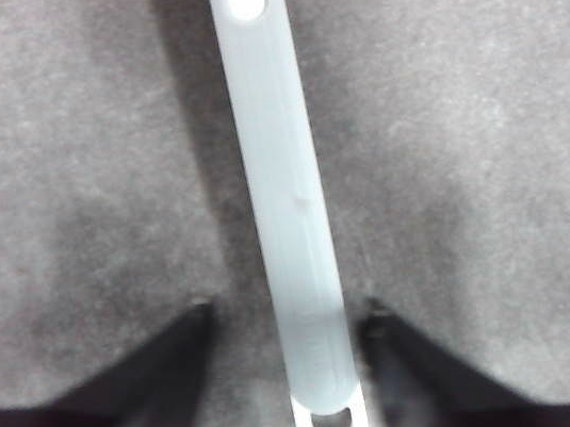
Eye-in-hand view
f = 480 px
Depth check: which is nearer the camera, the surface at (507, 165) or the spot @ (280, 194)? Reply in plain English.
The spot @ (280, 194) is nearer the lens.
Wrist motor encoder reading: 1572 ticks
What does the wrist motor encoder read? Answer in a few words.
1572 ticks
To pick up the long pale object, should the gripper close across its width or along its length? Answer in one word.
Width
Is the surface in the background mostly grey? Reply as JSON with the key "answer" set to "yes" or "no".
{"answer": "yes"}
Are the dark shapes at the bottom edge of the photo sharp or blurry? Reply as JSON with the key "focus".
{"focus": "blurry"}
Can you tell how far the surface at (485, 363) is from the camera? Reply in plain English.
It's 139 mm away.
